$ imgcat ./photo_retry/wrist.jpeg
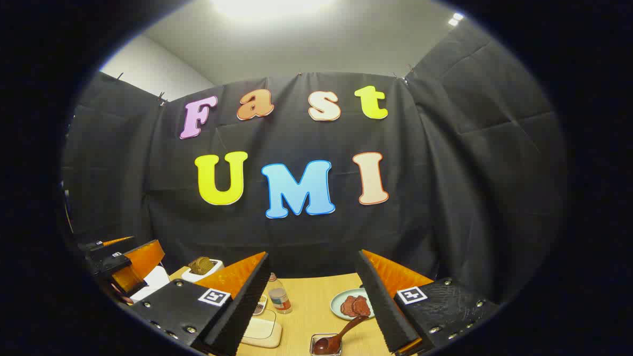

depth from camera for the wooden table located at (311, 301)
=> 49.8 cm
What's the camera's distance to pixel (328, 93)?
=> 94.3 cm
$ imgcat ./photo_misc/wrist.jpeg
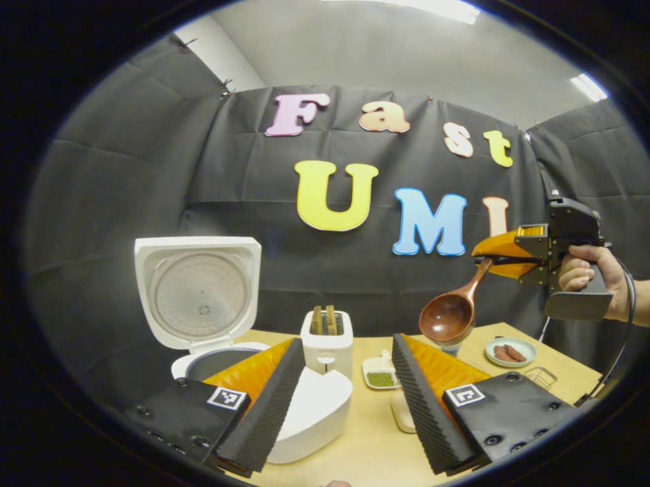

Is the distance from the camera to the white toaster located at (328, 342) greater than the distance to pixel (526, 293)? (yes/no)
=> no
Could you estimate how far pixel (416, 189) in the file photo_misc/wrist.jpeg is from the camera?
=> 89.9 cm
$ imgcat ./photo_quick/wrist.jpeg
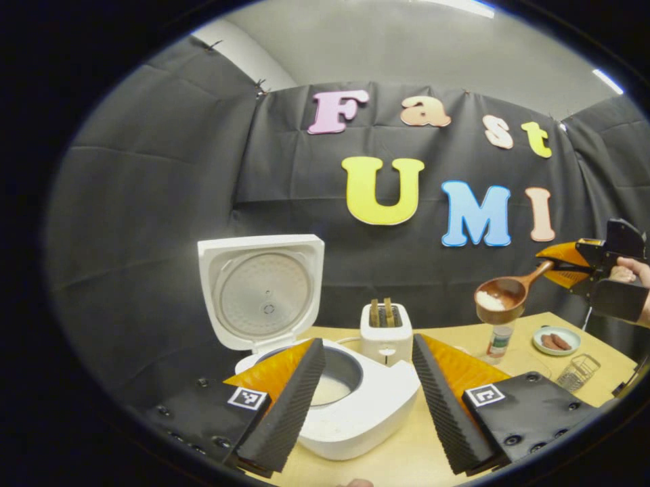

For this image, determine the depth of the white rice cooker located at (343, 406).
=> 24.4 cm
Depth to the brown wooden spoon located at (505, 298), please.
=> 24.5 cm
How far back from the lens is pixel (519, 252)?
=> 73.4 cm
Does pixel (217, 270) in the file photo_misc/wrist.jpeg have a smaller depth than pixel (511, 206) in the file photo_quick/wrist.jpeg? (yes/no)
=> yes
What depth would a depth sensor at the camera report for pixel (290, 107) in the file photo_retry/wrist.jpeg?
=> 91.7 cm
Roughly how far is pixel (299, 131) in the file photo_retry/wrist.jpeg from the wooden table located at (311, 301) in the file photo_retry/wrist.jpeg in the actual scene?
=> 92.0 cm
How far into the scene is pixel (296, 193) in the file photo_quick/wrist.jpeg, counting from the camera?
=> 96.2 cm
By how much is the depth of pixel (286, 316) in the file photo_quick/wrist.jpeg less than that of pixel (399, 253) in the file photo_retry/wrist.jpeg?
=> 31.4 cm
